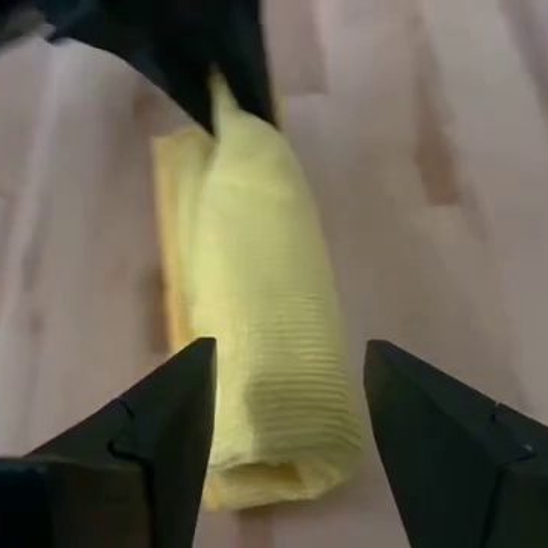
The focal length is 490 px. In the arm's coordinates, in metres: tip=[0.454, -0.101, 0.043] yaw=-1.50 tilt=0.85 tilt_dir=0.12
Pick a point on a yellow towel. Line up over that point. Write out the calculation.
Yellow towel: at (245, 261)
Going straight down, the gripper lands at: (299, 386)
Error right in the picture ≈ -0.014 m
Error up in the picture ≈ 0.037 m
Picture right, in the arm's axes = (cos(yaw), sin(yaw)) = (cos(-1.50), sin(-1.50)) = (0.071, -0.997)
Picture up, in the arm's axes = (-sin(yaw), cos(yaw)) = (0.997, 0.071)
Move = error right × picture right + error up × picture up = -0.014 × (0.071, -0.997) + 0.037 × (0.997, 0.071) = (0.036, 0.017) m
Goal = tip + move = (0.454, -0.101) + (0.036, 0.017) = (0.490, -0.084) m
Length of the move = √(0.036² + 0.017²) = 0.040 m
Lined up before the move (within 0.02 m)? 0.040 ≥ 0.02, so no
